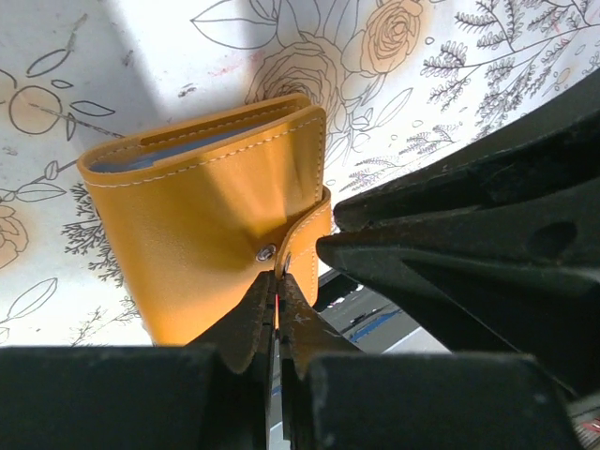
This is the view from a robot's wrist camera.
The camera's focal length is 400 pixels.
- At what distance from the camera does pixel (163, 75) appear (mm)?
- 108mm.
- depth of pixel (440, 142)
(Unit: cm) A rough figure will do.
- 20cm.
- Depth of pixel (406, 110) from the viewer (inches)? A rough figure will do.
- 7in.
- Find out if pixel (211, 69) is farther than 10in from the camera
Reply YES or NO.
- NO.
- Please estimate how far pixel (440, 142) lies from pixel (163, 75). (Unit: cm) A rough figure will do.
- 14cm.
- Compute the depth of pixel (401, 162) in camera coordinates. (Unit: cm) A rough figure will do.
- 19cm.
